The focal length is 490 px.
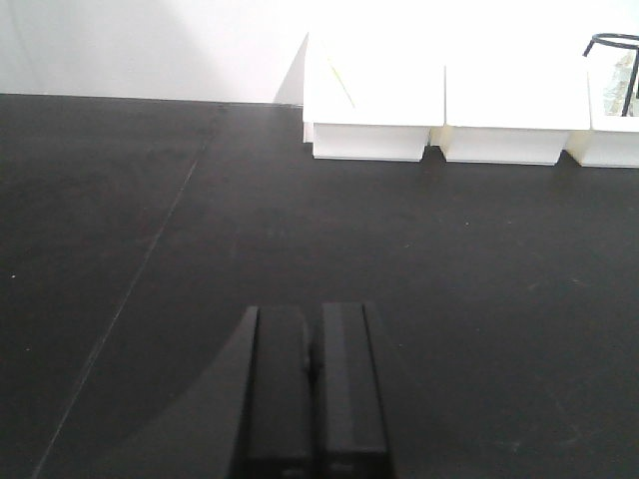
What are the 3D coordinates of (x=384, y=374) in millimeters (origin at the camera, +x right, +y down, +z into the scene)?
(13, 28, 87)

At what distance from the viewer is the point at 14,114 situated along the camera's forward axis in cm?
67.7

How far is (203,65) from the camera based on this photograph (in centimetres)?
73.6

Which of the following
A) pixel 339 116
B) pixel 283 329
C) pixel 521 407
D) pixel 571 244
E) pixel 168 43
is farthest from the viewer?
pixel 168 43

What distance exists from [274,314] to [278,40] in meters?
0.669

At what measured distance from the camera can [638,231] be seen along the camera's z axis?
45.7cm

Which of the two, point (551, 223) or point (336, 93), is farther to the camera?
point (336, 93)

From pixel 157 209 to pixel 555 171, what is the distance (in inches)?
17.16

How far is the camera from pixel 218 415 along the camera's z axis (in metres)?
0.074

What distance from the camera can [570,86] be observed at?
0.539 m

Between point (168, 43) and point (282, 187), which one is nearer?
point (282, 187)

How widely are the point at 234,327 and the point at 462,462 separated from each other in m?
0.280

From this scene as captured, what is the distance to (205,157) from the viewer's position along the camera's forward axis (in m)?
0.578

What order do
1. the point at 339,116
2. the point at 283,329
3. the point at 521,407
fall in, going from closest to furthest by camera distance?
the point at 283,329 → the point at 521,407 → the point at 339,116

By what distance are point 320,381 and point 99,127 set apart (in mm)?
641

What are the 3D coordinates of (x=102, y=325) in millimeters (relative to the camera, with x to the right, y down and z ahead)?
(-138, 73, 332)

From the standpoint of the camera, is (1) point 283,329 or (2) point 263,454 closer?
(2) point 263,454

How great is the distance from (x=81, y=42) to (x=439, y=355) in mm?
676

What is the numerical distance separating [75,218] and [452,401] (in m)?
0.355

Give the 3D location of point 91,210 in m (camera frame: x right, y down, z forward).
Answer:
(-0.204, -0.007, 0.466)

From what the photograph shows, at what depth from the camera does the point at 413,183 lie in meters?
0.528

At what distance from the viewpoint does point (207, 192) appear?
1.647 feet

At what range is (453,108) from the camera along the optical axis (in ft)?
1.772
